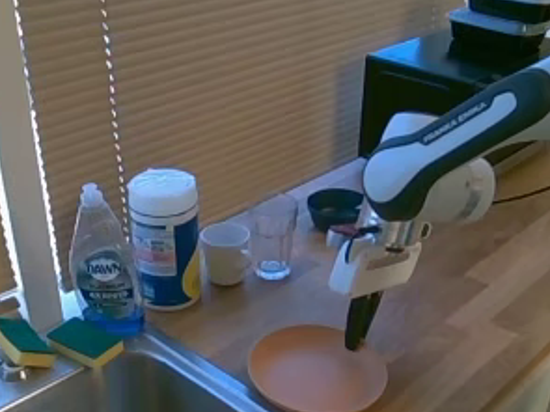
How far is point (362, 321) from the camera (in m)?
1.08
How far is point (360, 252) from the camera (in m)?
0.99
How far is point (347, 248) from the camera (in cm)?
98.4
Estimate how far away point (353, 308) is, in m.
1.08
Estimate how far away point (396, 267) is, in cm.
108.7
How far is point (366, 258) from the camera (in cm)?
99.7
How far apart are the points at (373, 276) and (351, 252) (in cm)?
7.0
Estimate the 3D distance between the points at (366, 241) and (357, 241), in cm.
2.3
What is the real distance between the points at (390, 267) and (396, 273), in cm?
2.8
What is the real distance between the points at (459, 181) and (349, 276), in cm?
18.8
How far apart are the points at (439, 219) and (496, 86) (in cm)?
18.9
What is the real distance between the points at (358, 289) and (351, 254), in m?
0.06
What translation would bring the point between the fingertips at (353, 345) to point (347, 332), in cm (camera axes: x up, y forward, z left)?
2.1, -1.5, 1.1
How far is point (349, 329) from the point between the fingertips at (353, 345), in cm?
3.4
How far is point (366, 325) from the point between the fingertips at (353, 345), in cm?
3.7
